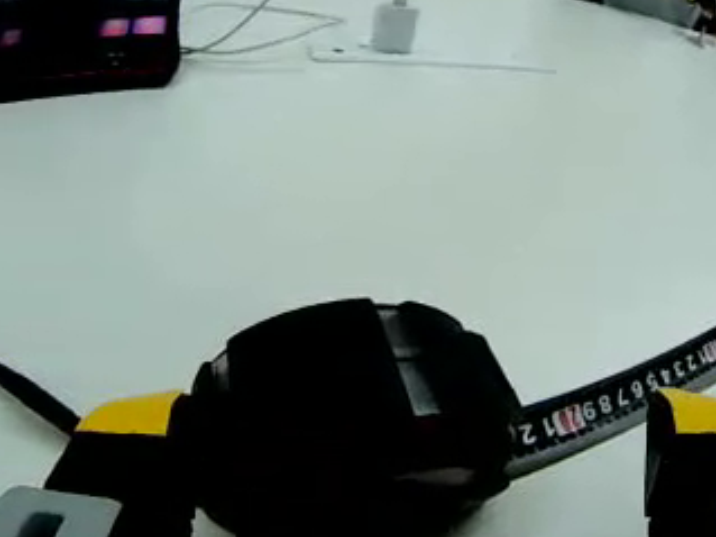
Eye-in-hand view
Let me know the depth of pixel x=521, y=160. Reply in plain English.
In this image, the depth of pixel x=521, y=160 is roughly 334 mm.
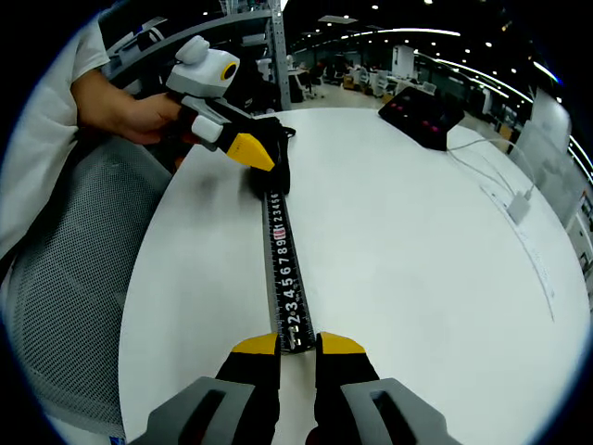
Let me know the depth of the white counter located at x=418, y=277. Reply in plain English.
In this image, the depth of the white counter located at x=418, y=277 is roughly 154 mm.
